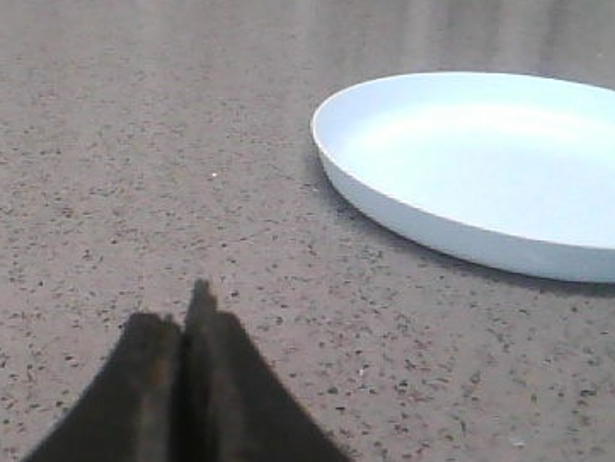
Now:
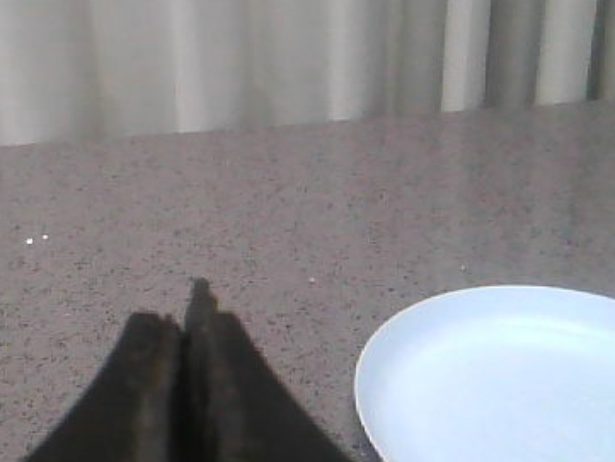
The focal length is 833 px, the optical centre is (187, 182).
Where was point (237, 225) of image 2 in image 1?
[196, 43]
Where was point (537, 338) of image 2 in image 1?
[509, 124]
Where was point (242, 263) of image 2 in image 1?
[200, 65]
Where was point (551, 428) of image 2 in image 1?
[524, 181]
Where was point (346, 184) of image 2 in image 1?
[312, 26]
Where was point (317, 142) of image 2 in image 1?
[284, 0]
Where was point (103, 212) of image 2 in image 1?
[52, 27]
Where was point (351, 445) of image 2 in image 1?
[310, 184]
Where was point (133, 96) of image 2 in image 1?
out of view
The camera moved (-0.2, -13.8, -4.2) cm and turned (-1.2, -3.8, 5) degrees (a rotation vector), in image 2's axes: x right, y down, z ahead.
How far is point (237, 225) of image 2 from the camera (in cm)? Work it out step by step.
Match in image 1: (196, 43)
Lens distortion: small
Corrected for the turn = (196, 43) rotated by (1.2, 3.8, -5) degrees = (238, 22)
Parallax in y = 22 - 225 = -203 px
Pixels from centre = 22 - 182 = -160 px
Depth = (focal length * move down - pixels from centre * move ahead) / parallax = (833 * (-13.8) - (-160) * (-4.2)) / (-203) = (-11495.4 - 672) / (-203) = -12167.4 / (-203) = 59.9 cm
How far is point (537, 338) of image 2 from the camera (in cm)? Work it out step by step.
Match in image 1: (509, 124)
Lens distortion: small
Corrected for the turn = (509, 124) rotated by (1.2, 3.8, -5) degrees = (568, 73)
Parallax in y = 73 - 338 = -265 px
Pixels from centre = 73 - 182 = -109 px
Depth = (focal length * move down - pixels from centre * move ahead) / parallax = (833 * (-13.8) - (-109) * (-4.2)) / (-265) = (-11495.4 - 457.8) / (-265) = -11953.2 / (-265) = 45.1 cm
